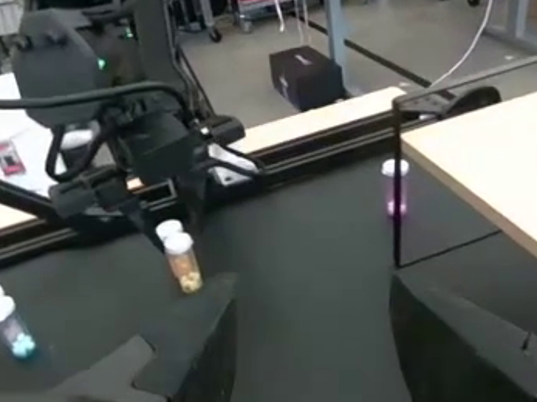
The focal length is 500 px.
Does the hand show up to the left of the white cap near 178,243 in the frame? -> No.
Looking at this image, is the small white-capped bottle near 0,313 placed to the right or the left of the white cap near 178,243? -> Left.
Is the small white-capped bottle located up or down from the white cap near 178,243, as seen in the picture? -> Down.
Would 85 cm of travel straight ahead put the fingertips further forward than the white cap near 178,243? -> Yes.
